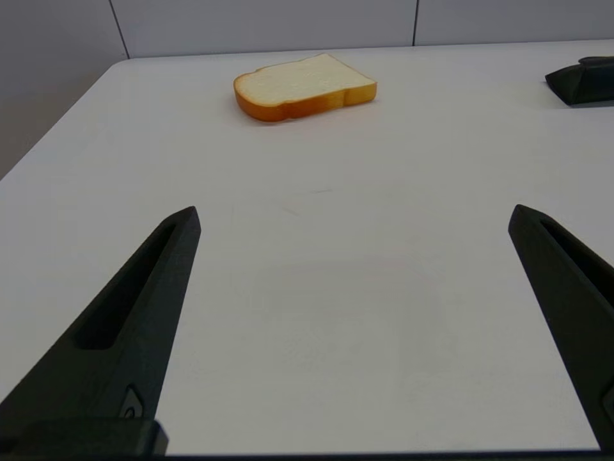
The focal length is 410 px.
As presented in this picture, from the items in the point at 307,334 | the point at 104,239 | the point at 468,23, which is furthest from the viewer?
the point at 468,23

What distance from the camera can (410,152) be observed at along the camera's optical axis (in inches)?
14.31

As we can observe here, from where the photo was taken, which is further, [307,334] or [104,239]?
[104,239]

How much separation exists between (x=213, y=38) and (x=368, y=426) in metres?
0.549

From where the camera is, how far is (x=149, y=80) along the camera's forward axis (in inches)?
20.68

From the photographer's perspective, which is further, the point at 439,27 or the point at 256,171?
the point at 439,27

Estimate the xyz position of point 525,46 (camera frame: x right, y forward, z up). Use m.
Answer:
(0.304, 0.557, 0.256)

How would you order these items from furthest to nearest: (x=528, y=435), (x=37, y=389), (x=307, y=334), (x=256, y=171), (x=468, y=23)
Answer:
1. (x=468, y=23)
2. (x=256, y=171)
3. (x=307, y=334)
4. (x=528, y=435)
5. (x=37, y=389)

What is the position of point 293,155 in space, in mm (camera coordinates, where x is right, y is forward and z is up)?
(-11, 369, 66)

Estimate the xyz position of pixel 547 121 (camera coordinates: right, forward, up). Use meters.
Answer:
(0.237, 0.394, 0.108)

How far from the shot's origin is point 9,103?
624mm

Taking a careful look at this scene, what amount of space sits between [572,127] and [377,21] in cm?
30.3

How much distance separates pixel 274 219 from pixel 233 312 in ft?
0.279

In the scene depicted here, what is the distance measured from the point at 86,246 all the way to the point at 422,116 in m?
0.323

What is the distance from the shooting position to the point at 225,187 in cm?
33.8

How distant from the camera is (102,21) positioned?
556 mm

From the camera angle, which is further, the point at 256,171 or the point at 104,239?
the point at 256,171

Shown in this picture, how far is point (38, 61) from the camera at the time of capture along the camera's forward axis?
0.588 metres

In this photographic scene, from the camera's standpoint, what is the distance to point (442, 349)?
212mm

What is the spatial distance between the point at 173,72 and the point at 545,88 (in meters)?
0.454

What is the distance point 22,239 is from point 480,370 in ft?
1.034

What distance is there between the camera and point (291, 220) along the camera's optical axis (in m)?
0.301

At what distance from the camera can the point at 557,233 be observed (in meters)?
0.100
